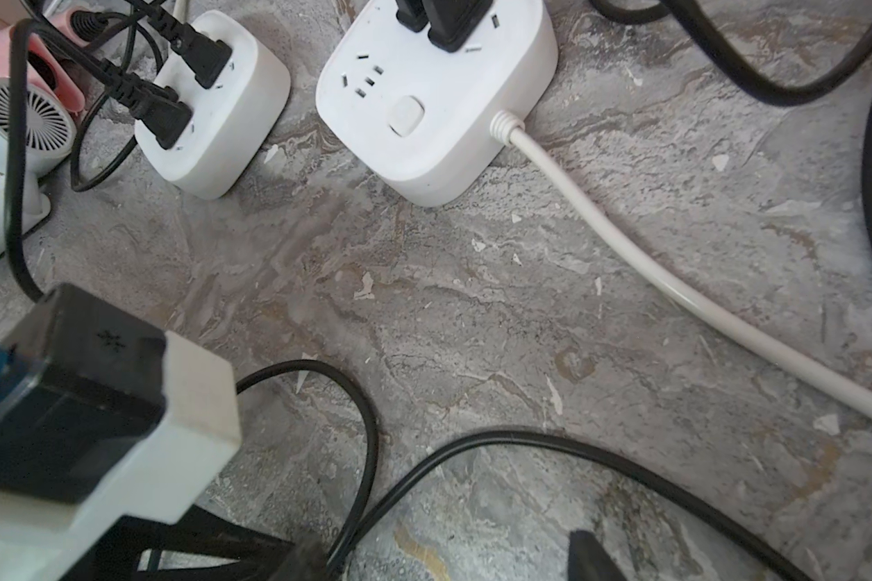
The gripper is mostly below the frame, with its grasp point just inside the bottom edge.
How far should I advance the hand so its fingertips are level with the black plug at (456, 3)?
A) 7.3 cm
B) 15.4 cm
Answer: B) 15.4 cm
